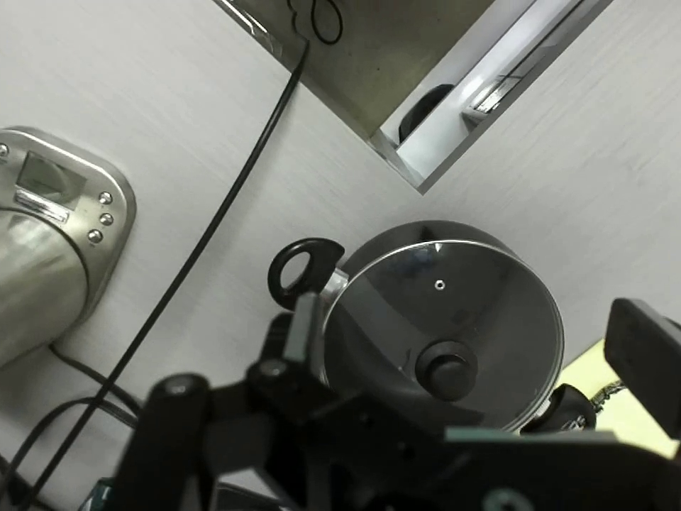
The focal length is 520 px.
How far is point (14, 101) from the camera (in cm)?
54.1
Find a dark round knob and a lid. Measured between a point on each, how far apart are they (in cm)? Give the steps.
Dark round knob: pixel (447, 363), depth: about 48.7 cm
Lid: pixel (444, 325), depth: about 52.4 cm
Offset across the image: about 3.0 cm
Depth offset = 52.4 - 48.7 = 3.7 cm
Total distance = sqrt(offset across the image^2 + depth offset^2) = sqrt(3.0^2 + 3.7^2) = 4.8 cm
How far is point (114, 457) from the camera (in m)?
0.70
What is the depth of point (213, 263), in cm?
60.9
